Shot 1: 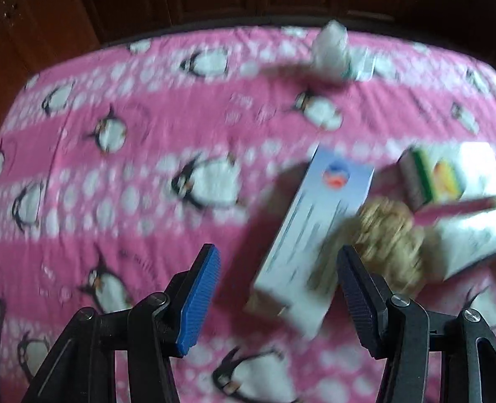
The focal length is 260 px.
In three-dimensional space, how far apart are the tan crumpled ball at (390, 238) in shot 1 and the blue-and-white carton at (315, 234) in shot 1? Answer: approximately 1.8 in
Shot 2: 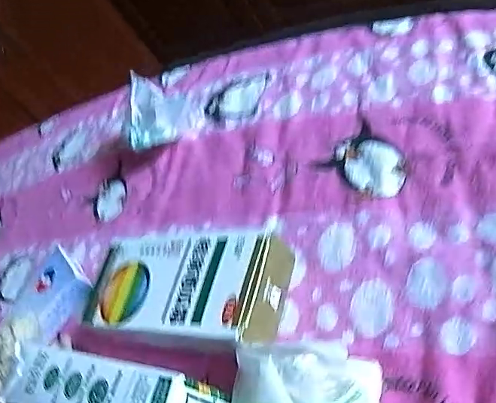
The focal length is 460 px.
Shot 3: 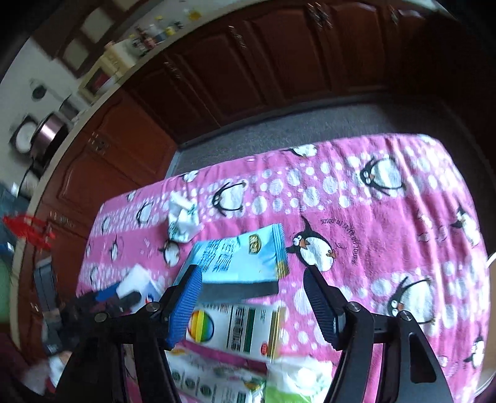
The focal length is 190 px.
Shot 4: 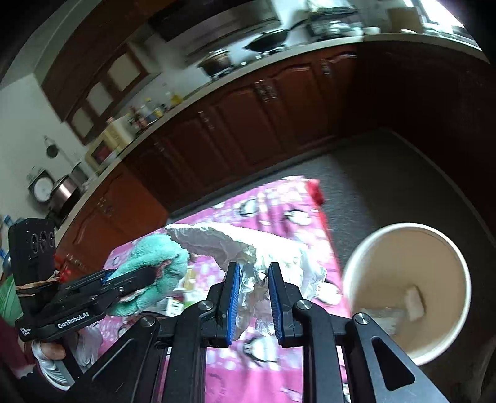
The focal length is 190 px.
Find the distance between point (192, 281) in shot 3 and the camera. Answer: approximately 4.0 in
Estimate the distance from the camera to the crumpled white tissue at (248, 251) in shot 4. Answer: approximately 4.7 in
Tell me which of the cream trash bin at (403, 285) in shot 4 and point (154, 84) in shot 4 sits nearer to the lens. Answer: the cream trash bin at (403, 285) in shot 4
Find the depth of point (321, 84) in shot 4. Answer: approximately 36.2 in
